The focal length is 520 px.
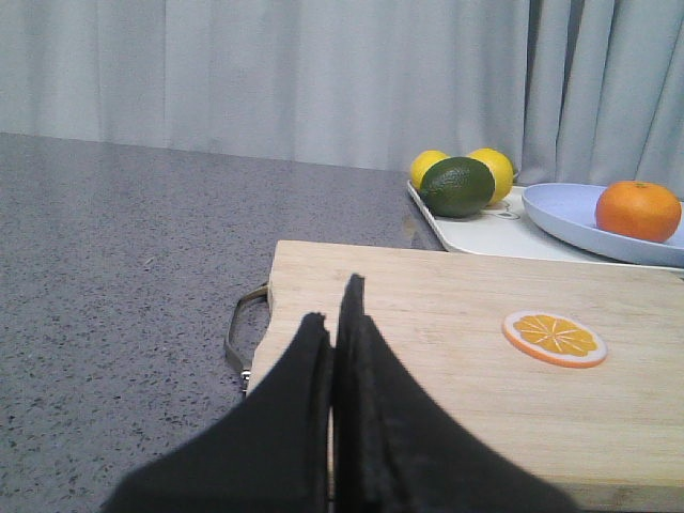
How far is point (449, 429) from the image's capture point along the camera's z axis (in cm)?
7.4

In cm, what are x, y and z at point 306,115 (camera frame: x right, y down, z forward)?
(-5.2, -16.6, 74.4)

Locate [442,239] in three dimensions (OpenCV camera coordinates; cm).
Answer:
(9.1, 0.7, 47.6)

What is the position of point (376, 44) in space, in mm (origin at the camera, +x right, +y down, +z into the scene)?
(46, -256, 715)

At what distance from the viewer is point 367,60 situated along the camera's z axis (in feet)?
2.369

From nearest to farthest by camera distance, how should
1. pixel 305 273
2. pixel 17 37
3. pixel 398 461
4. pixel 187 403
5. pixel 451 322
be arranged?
pixel 398 461 < pixel 187 403 < pixel 451 322 < pixel 305 273 < pixel 17 37

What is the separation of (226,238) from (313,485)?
40.4 cm

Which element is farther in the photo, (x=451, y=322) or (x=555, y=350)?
(x=451, y=322)

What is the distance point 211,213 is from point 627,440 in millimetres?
397

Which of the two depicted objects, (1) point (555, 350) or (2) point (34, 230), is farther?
(2) point (34, 230)

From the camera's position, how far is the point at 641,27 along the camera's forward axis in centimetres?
72.5

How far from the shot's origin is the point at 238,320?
0.326 metres

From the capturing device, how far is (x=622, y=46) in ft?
2.429

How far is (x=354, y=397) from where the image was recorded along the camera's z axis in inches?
3.59

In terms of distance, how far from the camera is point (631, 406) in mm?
258

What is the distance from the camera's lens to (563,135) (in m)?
0.777

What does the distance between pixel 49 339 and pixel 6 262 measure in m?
0.119

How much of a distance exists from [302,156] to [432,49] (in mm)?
233

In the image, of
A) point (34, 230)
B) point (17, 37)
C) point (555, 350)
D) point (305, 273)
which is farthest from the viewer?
point (17, 37)

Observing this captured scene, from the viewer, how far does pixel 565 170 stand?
2.608 ft

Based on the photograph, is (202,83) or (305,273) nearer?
(305,273)

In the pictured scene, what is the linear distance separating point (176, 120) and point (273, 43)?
17.1 centimetres

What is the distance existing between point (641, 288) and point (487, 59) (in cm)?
43.6
